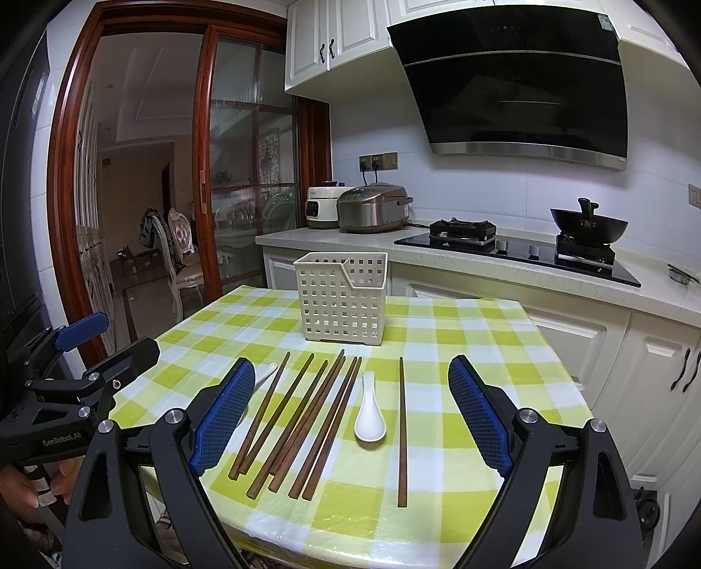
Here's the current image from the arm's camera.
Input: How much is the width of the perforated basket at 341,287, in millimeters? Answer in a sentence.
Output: Side to side, the width of the perforated basket at 341,287 is about 146 millimeters.
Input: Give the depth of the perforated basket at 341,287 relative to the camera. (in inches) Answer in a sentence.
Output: The distance between the lens and the perforated basket at 341,287 is 17.2 inches.
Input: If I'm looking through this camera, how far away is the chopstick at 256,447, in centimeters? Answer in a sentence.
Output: Looking through the camera, the chopstick at 256,447 is about 25.4 centimeters away.
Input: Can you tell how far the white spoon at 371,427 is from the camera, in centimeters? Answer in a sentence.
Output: Seen from the camera, the white spoon at 371,427 lies at a depth of 26.8 centimeters.
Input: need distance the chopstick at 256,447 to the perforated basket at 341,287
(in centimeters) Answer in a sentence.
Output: The chopstick at 256,447 and the perforated basket at 341,287 sit about 27.3 centimeters from each other.
